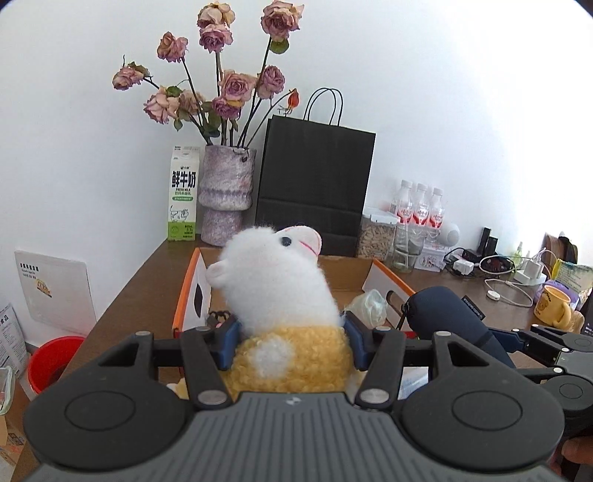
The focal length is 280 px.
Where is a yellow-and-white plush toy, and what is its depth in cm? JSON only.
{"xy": [272, 283], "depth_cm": 12.8}
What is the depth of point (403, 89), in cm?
67.1
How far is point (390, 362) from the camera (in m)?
0.076
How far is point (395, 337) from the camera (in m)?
0.094
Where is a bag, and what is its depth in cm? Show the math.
Pixel: (315, 168)
Opposite edges: (260, 175), (365, 194)
Size in pixels = √((365 - 260)² + (194 - 175)²) = 107 px
Real size ≈ 25.2 cm
Distance from the camera = focal length · real size / size in pixels = 280 · 25.2 / 107 = 65.9 cm
